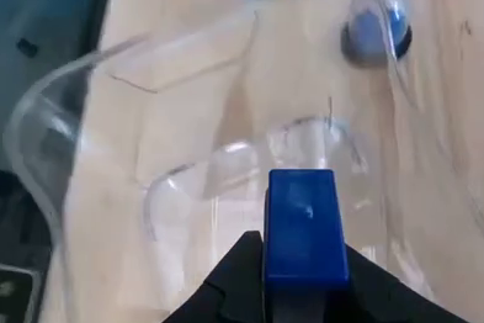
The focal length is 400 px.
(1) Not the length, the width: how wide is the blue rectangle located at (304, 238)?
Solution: The blue rectangle located at (304, 238): about 1.6 cm.
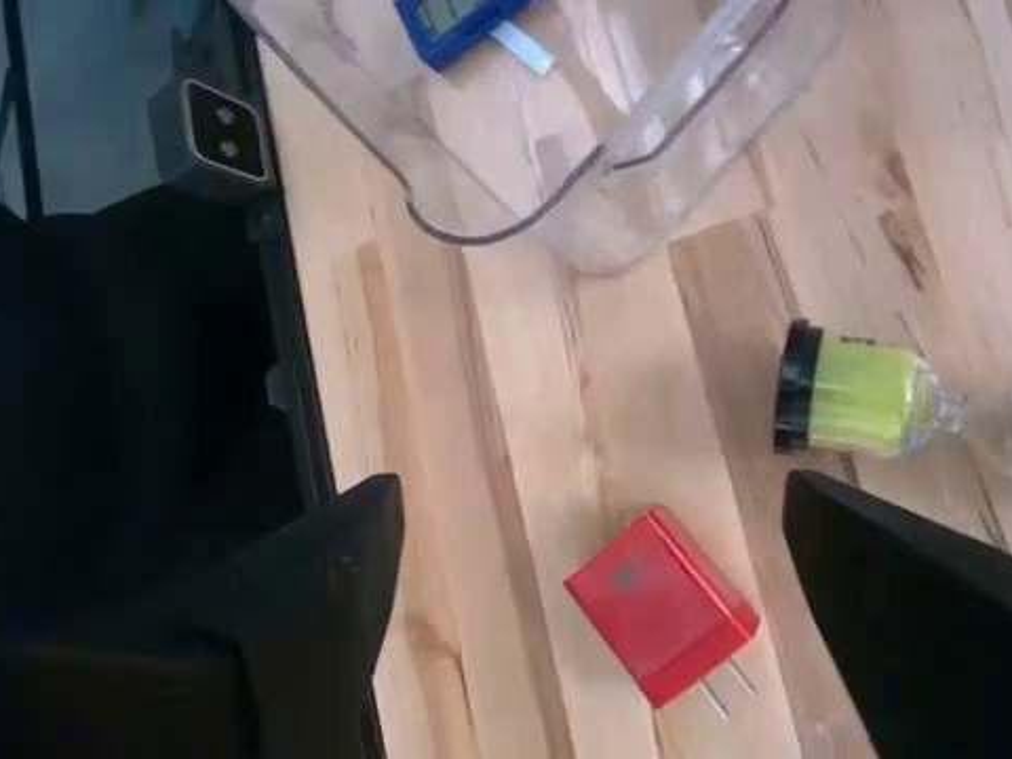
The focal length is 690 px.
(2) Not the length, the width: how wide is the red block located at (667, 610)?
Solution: The red block located at (667, 610): about 4.5 cm.
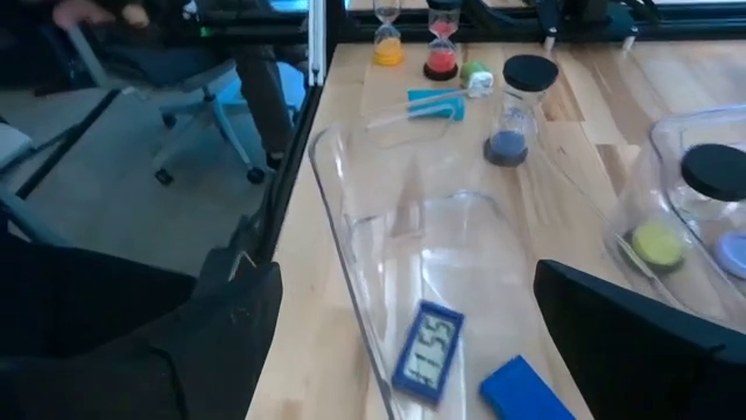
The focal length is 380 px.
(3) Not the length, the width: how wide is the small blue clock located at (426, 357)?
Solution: The small blue clock located at (426, 357): about 3.2 cm.
